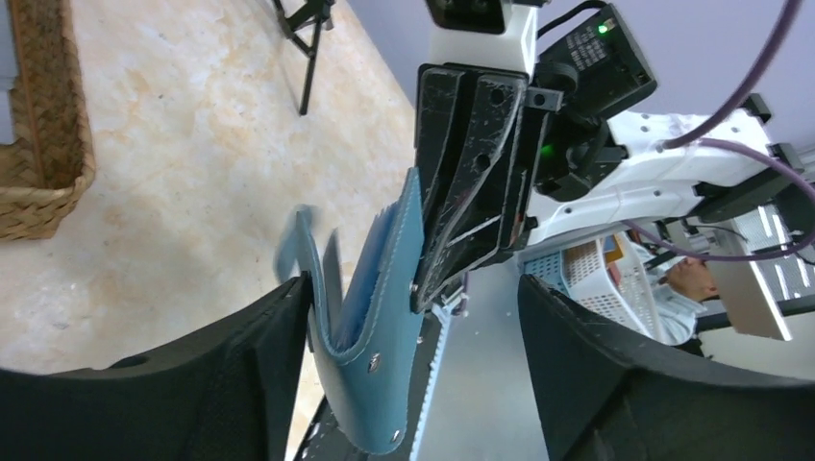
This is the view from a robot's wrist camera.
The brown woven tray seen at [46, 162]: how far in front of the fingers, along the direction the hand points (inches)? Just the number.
3.9

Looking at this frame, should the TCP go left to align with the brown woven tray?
Yes

